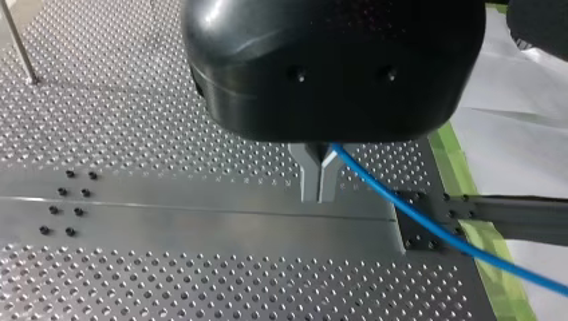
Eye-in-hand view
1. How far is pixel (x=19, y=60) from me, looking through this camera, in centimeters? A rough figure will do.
70
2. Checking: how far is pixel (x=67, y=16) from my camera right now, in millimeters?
807
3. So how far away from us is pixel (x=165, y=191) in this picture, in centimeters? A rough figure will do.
55
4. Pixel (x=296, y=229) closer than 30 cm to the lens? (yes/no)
No
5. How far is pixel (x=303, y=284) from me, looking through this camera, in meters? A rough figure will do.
0.48
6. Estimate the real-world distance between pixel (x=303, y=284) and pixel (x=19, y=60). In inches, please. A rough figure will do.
24
